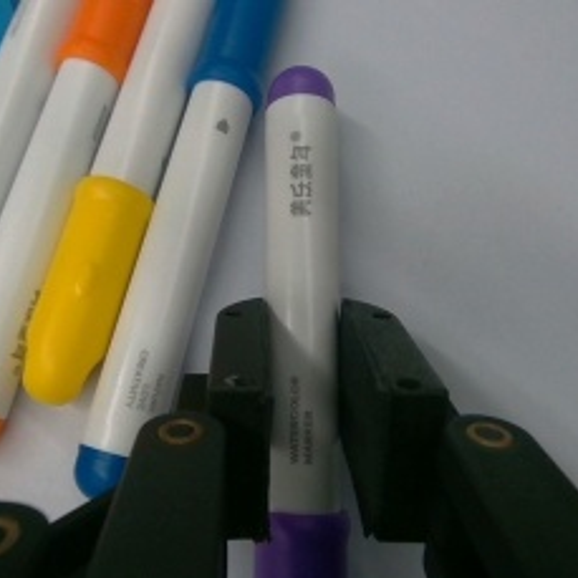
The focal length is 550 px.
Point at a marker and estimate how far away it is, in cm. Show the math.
Location: (145, 359)
Edge pixels: (147, 237), (207, 255)
Apparent size = √((207 - 147)² + (255 - 237)²) = 63 px
Actual size ≈ 1.3 cm
Distance = focal length · actual size / apparent size = 550 · 1.3 / 63 = 11.3 cm
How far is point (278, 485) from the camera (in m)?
0.083
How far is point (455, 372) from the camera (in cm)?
11.6
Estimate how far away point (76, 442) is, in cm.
11.7
